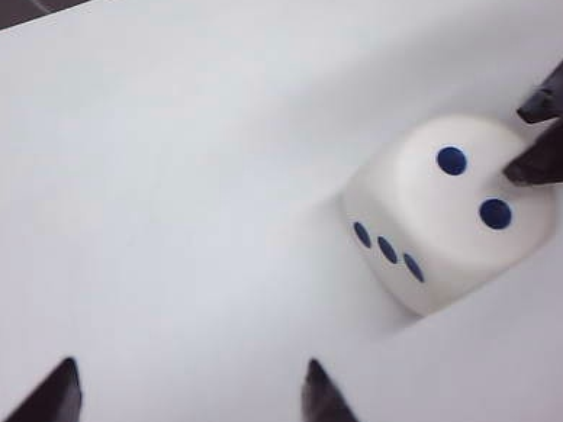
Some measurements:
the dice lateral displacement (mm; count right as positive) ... +94
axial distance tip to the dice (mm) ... 186
